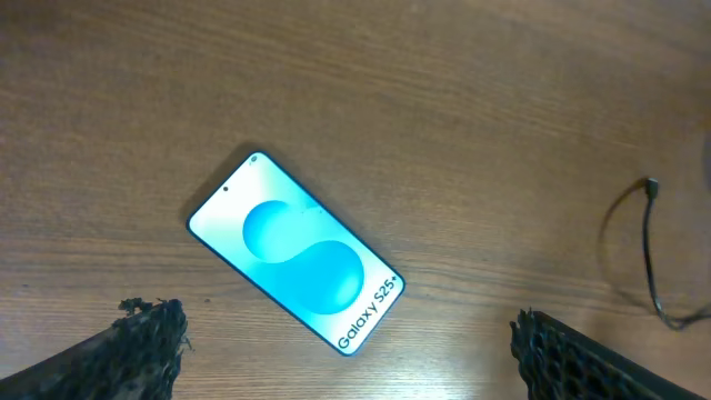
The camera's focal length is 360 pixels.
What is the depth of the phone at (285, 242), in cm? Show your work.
Actual span ≈ 15.5 cm
Edge pixels: (220, 186), (377, 323)
Span in the image = sqrt((377 - 220)^2 + (323 - 186)^2) = 208 px
Distance = focal length * actual span / span in the image = 360 * 15.5 / 208 = 26.8 cm
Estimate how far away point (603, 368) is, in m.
0.070
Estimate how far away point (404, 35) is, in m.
0.308
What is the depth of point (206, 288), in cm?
25.1
